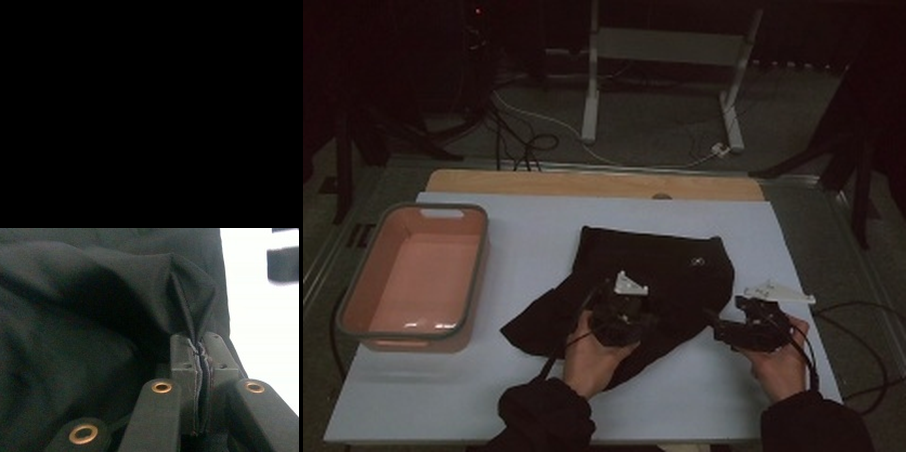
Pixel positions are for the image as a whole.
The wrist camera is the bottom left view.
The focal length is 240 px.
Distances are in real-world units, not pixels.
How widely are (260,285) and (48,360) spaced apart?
20.5 centimetres

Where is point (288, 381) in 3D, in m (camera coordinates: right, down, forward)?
(0.116, 0.034, 0.184)

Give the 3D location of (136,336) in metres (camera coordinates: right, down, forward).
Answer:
(-0.009, -0.002, 0.160)

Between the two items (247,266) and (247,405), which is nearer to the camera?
(247,405)

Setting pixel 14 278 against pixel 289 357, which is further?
pixel 289 357

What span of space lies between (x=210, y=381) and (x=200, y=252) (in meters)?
0.169

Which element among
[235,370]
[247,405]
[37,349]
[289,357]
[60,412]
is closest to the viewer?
[247,405]

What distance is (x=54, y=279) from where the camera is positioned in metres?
0.158

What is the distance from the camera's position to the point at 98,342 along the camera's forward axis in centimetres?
16.0

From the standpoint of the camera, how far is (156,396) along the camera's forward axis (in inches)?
2.74

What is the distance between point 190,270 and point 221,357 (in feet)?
0.287

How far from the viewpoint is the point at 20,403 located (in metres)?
0.124

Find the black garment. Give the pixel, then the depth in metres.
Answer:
(77, 294), 0.157 metres

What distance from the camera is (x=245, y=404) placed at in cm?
6.4

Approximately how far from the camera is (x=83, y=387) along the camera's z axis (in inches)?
5.44

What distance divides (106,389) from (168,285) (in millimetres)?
76

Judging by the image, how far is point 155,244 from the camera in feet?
0.683

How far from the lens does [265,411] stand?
0.059 meters
